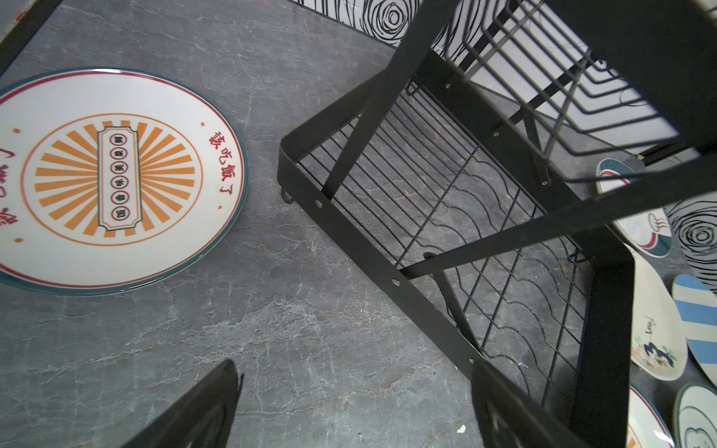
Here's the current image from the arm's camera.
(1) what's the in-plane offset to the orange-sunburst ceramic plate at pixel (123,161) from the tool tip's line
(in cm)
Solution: Adjust 21.2 cm to the left and 3.5 cm up.
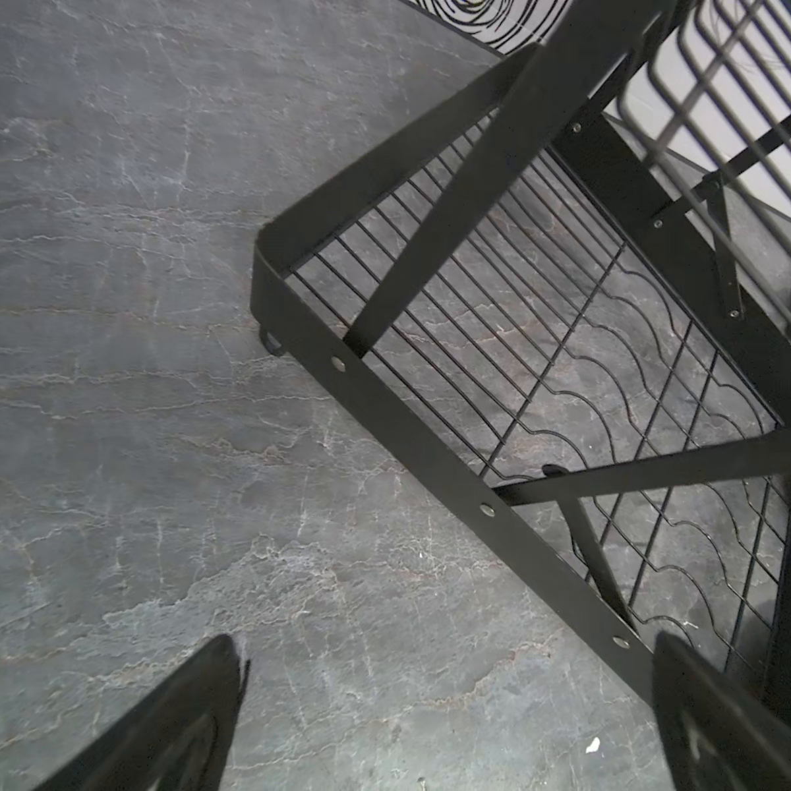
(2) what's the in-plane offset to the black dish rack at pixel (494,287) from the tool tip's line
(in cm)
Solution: Adjust 3.8 cm to the right and 1.2 cm up.
